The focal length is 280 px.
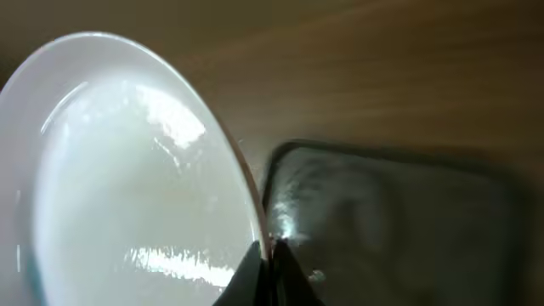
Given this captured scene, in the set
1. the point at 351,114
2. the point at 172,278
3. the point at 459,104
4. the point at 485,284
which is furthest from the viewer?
the point at 351,114

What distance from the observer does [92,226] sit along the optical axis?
0.136 m

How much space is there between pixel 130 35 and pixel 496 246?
692mm

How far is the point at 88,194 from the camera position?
0.442 ft

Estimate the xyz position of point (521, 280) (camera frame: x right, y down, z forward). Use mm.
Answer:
(233, 118, 253)

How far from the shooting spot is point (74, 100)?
0.129 m

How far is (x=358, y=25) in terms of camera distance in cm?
39.4

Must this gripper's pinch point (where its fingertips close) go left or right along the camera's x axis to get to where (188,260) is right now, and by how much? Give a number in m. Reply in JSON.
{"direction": "left", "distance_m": 0.034}

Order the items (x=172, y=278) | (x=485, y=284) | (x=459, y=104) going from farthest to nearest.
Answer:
(x=459, y=104) > (x=485, y=284) > (x=172, y=278)

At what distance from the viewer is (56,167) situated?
14.2 cm

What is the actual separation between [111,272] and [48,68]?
10.0 cm

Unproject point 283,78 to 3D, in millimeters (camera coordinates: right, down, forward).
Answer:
(22, -116, 437)

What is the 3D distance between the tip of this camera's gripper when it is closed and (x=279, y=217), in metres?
0.297

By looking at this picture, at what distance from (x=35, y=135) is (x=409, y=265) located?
342mm

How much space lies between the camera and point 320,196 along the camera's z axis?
364mm

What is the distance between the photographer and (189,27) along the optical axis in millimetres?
531

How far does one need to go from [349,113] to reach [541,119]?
191 millimetres

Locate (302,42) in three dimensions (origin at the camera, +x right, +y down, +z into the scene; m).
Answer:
(0.052, -0.172, 0.434)

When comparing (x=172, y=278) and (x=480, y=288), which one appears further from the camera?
(x=480, y=288)

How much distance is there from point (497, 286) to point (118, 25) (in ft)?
2.334

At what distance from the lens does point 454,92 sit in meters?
0.316

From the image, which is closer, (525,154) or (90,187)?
(90,187)

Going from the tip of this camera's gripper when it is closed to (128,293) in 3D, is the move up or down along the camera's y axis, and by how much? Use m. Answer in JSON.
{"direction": "down", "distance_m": 0.033}

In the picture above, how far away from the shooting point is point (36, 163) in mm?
145

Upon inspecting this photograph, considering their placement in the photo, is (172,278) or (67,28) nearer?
(172,278)

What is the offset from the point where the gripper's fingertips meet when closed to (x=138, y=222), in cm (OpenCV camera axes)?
(-5.9, -0.3, 2.9)

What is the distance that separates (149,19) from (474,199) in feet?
1.928
